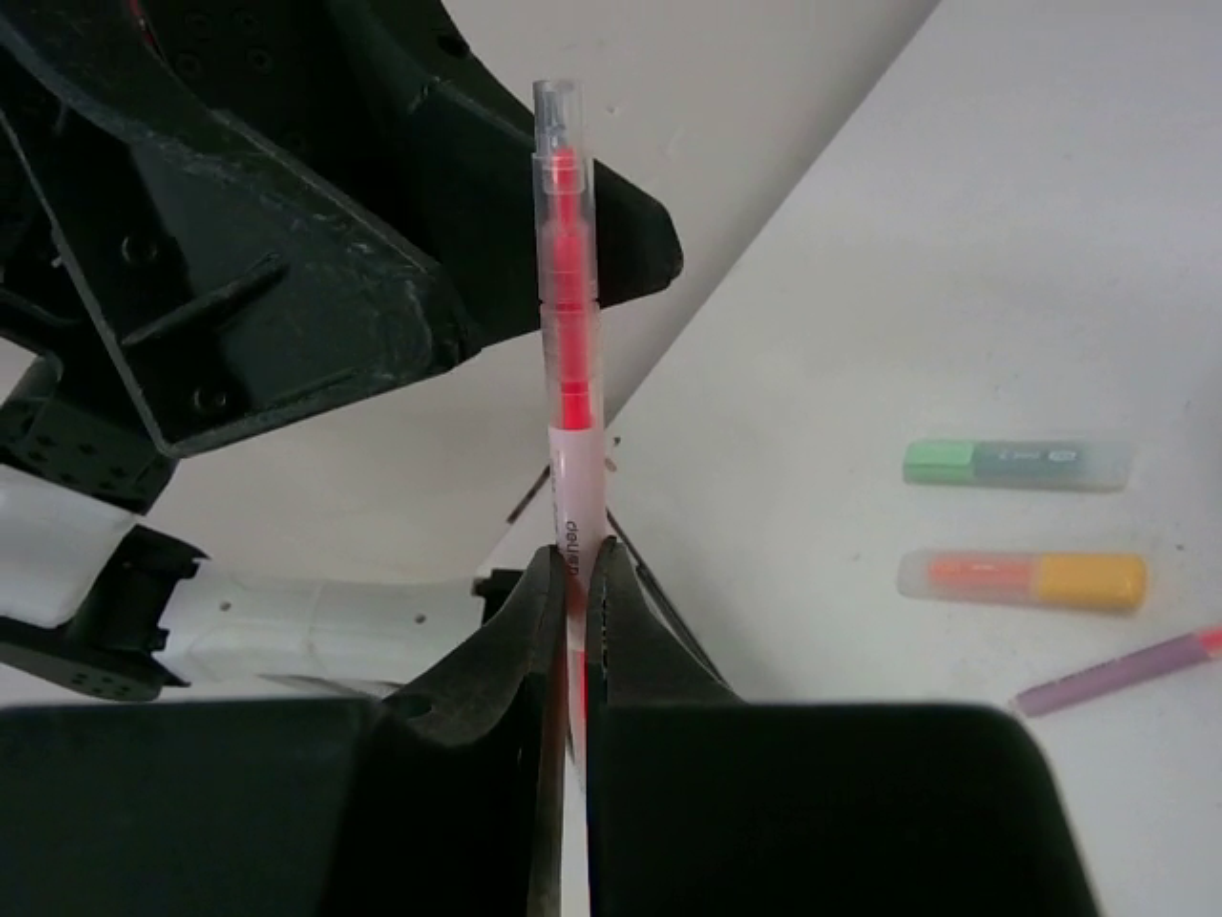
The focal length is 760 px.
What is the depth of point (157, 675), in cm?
44.2
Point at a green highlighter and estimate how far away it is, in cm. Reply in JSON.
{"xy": [986, 463], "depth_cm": 40.5}
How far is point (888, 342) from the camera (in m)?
0.514
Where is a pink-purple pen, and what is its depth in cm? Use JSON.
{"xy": [1177, 654], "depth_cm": 30.8}
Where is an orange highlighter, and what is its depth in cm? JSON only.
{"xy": [1058, 581], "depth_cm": 34.6}
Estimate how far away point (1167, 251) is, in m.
0.397
